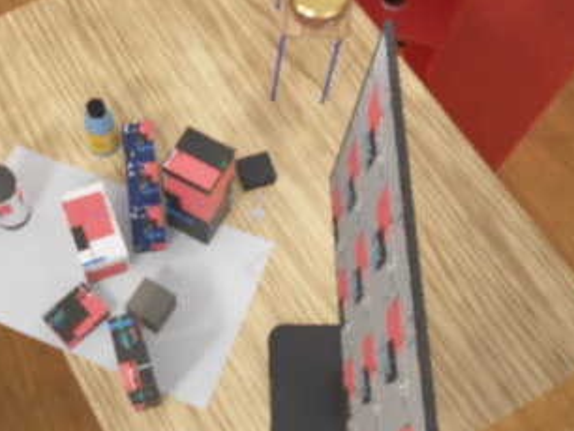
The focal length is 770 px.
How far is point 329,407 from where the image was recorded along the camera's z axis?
3.641 feet

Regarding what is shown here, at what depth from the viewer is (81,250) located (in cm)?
109.8

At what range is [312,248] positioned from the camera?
1.22 m

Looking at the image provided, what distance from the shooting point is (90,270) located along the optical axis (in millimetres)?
1106

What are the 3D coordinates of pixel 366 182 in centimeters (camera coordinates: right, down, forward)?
(8.5, -3.5, 86.2)

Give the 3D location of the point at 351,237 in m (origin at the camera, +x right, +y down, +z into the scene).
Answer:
(0.075, 0.026, 0.941)

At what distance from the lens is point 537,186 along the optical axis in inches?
91.48

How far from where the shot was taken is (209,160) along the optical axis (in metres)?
1.03

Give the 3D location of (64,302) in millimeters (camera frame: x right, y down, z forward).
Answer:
(-330, 130, 1109)

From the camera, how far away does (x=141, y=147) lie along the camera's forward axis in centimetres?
121.5

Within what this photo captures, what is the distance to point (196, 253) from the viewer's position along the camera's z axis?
3.913 ft

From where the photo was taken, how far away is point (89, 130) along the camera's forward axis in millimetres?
1169
